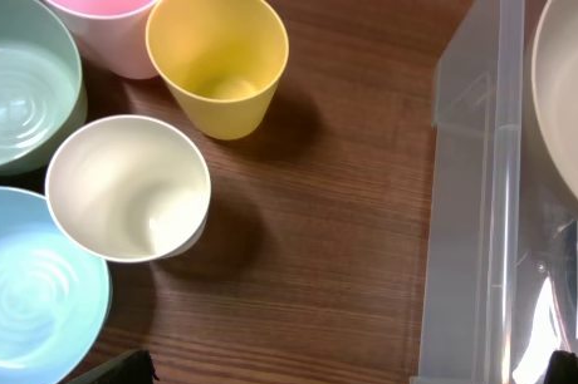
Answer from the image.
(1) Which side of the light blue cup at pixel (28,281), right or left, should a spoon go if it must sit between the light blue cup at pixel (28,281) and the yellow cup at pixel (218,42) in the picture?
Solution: right
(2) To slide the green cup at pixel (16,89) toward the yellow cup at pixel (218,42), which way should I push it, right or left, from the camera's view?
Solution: right
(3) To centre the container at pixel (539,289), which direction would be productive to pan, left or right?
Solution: right
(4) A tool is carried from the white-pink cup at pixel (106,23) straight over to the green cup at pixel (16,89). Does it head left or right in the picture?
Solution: left
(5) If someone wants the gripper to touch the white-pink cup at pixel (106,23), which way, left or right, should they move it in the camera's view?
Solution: left
